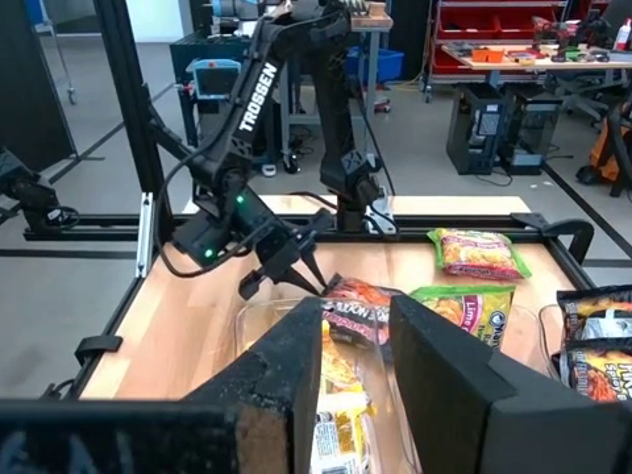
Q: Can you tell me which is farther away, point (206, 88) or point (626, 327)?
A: Point (206, 88)
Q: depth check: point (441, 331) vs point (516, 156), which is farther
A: Point (516, 156)
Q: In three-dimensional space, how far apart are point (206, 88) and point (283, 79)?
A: About 1.7 ft
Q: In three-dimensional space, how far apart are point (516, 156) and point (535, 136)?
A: About 0.6 ft
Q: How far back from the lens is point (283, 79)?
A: About 9.2 ft
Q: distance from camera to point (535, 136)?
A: About 9.5 ft
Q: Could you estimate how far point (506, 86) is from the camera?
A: About 9.6 ft
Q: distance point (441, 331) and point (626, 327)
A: About 1.6 ft
